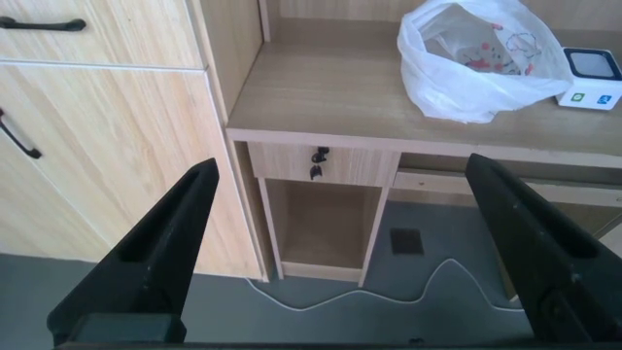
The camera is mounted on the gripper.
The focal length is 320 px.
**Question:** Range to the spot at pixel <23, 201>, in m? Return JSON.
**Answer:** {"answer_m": 0.736}

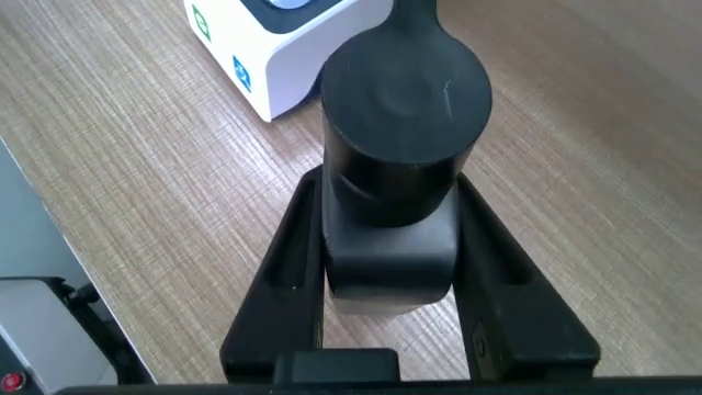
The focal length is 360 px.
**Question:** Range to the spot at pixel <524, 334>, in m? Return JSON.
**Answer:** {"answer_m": 0.072}

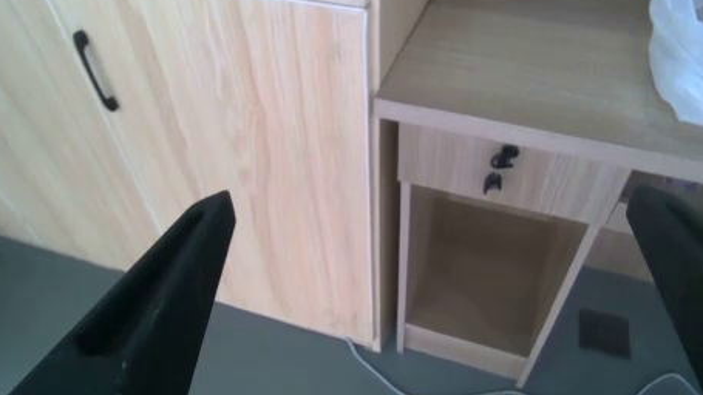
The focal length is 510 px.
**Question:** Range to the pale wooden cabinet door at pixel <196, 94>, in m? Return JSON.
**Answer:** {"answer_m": 0.662}

